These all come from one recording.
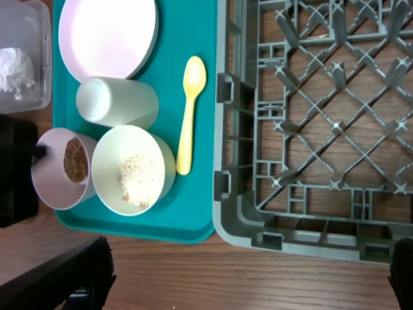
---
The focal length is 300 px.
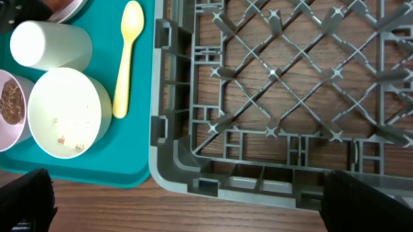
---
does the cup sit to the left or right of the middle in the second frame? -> left
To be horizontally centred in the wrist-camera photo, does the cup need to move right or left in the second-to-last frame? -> right
